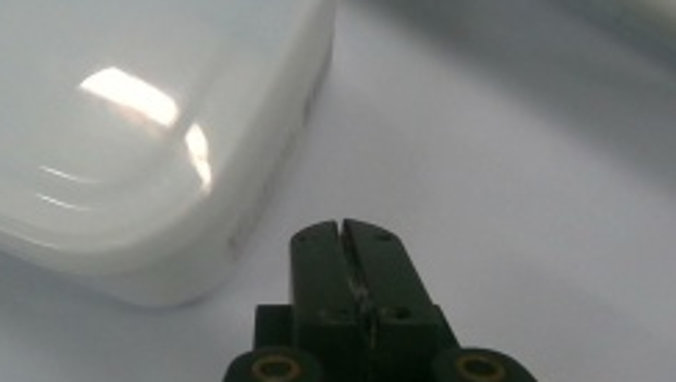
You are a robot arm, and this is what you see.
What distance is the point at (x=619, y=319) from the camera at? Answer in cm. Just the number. 17.7
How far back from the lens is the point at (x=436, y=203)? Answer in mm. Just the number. 190
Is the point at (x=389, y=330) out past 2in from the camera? Yes.
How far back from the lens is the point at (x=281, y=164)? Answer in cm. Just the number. 18.2
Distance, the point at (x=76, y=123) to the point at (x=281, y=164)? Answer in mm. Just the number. 68
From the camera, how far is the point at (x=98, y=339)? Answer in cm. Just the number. 16.8
